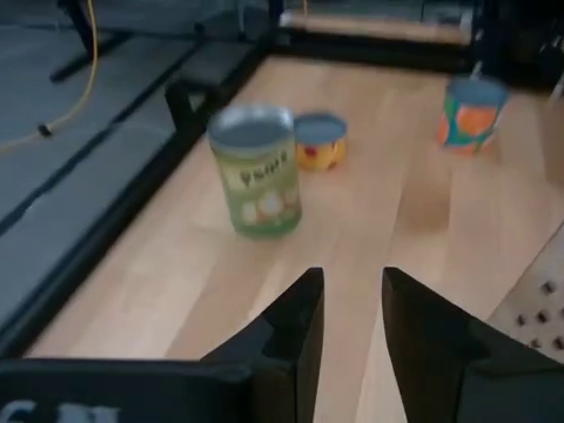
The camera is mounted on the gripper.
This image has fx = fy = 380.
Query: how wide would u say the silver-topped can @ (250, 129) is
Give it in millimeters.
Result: 60 mm
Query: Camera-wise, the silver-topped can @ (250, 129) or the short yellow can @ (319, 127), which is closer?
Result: the silver-topped can
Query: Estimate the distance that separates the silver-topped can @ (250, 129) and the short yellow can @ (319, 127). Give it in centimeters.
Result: 12.4 cm
